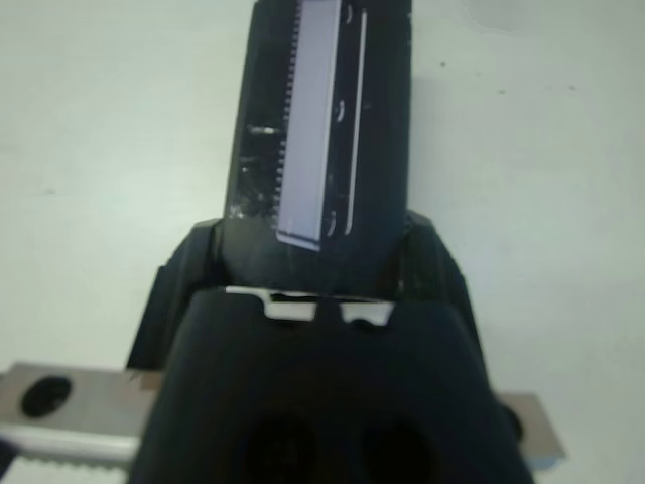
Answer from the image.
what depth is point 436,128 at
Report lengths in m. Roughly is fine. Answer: approx. 0.14 metres
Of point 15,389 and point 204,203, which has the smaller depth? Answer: point 15,389
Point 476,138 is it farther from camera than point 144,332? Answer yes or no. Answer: yes
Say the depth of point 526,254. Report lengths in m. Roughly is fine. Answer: approx. 0.13 metres
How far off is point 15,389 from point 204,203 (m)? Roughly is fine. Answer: approx. 0.10 metres
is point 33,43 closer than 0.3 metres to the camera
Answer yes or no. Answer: yes
